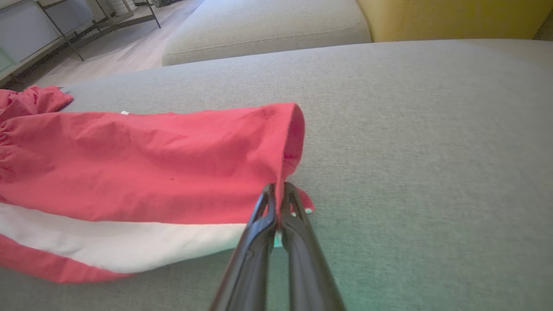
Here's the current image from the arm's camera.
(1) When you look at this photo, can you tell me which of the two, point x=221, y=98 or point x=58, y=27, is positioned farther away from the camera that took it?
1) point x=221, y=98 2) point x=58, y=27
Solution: 2
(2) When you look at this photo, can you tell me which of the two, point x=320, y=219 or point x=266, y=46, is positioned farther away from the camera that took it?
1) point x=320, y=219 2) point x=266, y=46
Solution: 2
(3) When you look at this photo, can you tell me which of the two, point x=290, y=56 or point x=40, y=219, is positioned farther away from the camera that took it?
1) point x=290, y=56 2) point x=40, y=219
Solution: 1
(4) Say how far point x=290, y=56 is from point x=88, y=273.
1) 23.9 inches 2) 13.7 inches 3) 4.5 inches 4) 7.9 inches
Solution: 2
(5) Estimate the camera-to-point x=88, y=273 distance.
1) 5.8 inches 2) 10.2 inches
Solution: 1
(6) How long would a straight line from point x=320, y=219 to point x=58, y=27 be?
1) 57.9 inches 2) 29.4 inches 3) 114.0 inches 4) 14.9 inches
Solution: 3
